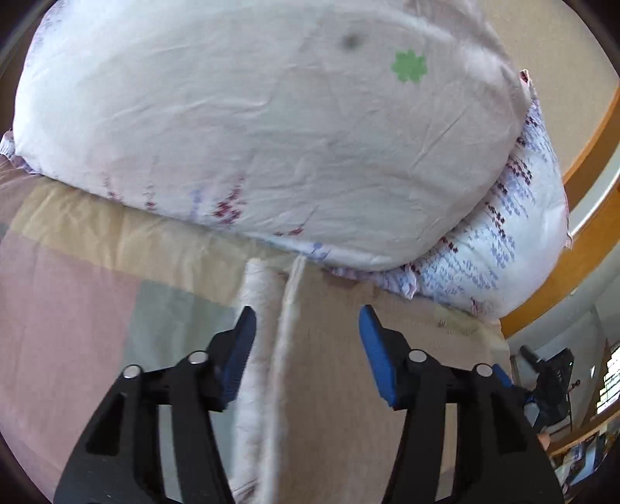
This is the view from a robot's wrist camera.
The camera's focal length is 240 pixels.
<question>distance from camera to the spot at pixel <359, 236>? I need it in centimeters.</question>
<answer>Maybe 21.4 centimeters.</answer>
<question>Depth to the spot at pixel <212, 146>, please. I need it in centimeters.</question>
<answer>The camera is 12.6 centimeters from the spot at pixel <212, 146>.</answer>
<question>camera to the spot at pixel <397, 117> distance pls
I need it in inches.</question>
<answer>4.9 inches, roughly.</answer>
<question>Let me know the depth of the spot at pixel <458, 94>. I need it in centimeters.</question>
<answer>11.5 centimeters.</answer>
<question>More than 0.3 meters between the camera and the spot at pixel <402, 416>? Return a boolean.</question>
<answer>false</answer>
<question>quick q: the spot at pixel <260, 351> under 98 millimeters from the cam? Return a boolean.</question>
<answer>false</answer>
